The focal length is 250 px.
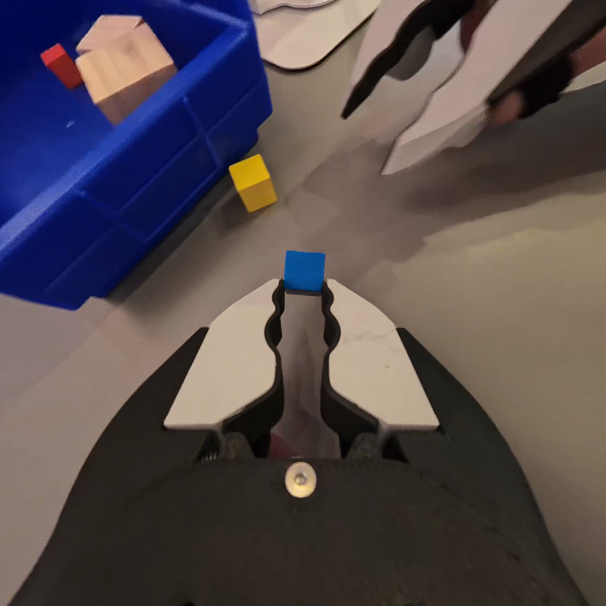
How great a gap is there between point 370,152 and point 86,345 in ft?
0.86

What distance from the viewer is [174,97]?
0.14 meters

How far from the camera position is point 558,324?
149 millimetres

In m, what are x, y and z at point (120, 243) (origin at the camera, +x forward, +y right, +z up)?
(0.161, -0.115, 0.038)

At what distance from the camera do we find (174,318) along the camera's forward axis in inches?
7.20

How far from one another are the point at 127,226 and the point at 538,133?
0.30 m

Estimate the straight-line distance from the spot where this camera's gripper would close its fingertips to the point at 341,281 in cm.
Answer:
4.2

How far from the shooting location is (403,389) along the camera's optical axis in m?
0.07

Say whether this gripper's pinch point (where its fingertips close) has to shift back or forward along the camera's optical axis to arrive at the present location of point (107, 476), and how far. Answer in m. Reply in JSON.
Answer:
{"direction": "back", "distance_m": 0.090}

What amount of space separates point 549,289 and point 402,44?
16.9cm

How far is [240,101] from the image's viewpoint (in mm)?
171

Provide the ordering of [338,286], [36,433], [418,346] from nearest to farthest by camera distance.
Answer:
[418,346] → [338,286] → [36,433]

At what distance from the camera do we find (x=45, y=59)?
8.65 inches

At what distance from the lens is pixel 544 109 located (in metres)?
0.20

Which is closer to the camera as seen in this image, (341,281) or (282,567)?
(282,567)

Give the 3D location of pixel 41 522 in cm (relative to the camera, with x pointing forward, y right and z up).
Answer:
(15.1, -15.5, -13.0)

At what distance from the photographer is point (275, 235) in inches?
7.63

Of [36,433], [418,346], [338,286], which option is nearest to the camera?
[418,346]

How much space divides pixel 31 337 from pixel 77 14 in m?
0.31

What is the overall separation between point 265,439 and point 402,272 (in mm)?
135

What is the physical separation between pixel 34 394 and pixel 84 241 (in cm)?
12.2

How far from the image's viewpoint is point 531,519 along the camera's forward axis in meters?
0.05

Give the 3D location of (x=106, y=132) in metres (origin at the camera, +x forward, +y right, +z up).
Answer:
(0.214, -0.165, 0.144)

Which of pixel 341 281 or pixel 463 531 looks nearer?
pixel 463 531

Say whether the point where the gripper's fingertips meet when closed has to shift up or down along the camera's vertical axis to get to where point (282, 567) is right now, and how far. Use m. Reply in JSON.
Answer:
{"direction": "down", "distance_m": 0.051}

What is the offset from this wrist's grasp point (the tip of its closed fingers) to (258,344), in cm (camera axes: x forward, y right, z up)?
(-5.7, -1.5, -2.4)
